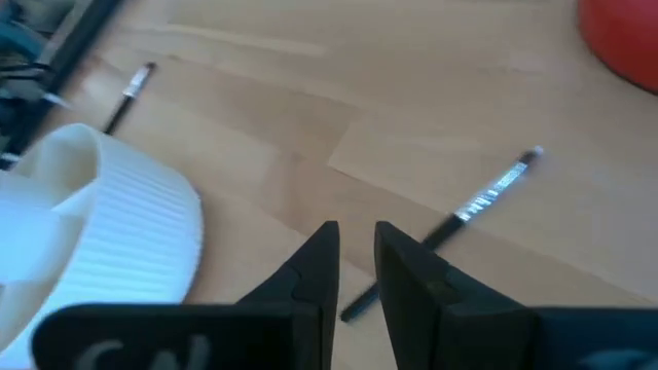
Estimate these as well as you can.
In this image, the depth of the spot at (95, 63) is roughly 19.5in.
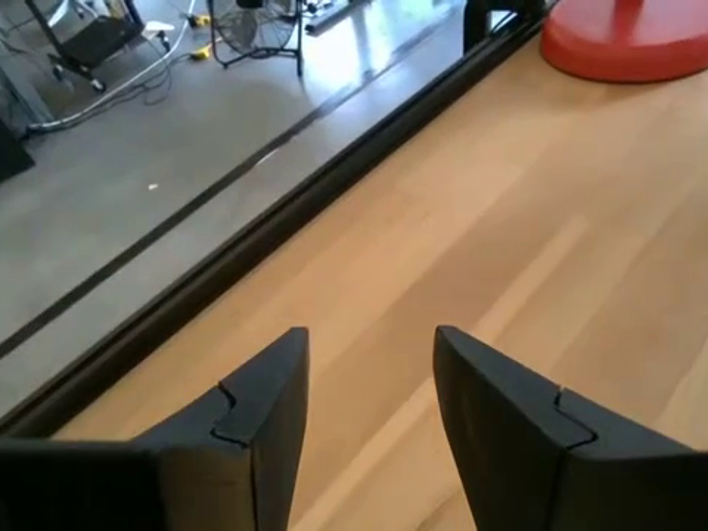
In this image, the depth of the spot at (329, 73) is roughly 94.6in.
